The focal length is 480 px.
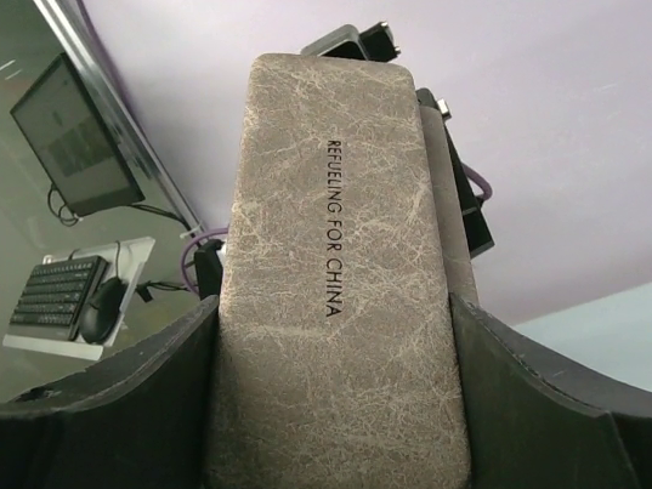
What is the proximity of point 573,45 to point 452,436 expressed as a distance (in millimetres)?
721

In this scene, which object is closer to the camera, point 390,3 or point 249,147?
point 249,147

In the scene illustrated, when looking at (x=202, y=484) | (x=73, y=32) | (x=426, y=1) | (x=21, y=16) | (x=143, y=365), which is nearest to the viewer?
(x=143, y=365)

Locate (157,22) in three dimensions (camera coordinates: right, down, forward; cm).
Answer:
(-25.9, -34.1, 73.5)

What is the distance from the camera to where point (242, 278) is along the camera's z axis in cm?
13.3

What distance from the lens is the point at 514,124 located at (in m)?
0.720

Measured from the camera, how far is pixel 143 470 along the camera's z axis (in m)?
0.082

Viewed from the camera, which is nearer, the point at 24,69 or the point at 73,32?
the point at 73,32

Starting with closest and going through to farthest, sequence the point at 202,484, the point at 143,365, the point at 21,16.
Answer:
the point at 143,365
the point at 202,484
the point at 21,16

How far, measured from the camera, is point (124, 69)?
77.2 cm

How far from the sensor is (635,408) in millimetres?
59

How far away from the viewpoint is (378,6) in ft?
2.231

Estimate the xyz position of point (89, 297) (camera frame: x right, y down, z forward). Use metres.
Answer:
(-0.396, 0.090, 0.802)

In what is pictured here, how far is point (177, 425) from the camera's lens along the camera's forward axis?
98mm

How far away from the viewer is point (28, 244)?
1060 millimetres

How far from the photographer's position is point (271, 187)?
0.151 m

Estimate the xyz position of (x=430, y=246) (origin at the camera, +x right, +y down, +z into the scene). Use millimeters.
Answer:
(32, 1, 144)

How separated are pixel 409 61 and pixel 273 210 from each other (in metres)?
0.632

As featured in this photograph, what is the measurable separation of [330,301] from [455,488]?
55 mm

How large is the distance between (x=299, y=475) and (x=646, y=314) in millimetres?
807

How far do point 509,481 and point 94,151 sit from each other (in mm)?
734

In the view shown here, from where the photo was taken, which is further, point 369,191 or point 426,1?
point 426,1

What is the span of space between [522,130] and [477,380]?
0.700m
